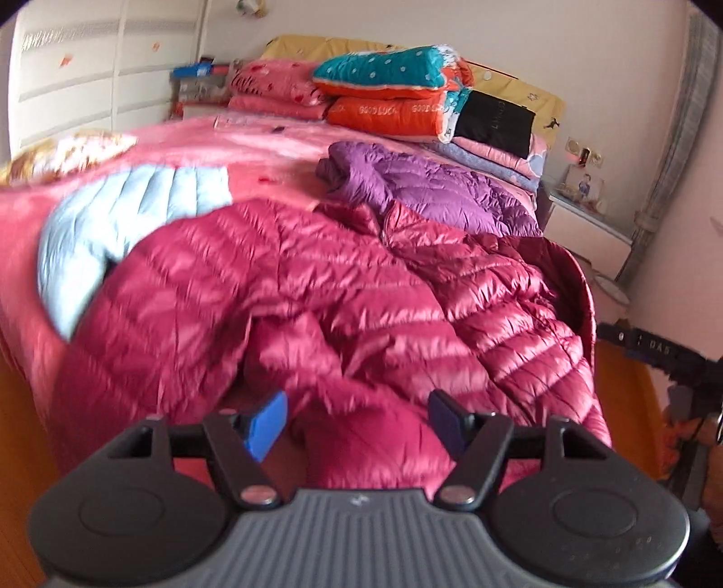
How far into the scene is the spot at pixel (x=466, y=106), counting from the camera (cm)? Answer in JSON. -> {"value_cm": 129.3}
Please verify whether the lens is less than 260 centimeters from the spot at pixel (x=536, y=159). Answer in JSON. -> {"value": true}
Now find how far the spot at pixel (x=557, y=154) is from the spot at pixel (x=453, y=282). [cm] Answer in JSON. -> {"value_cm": 172.2}
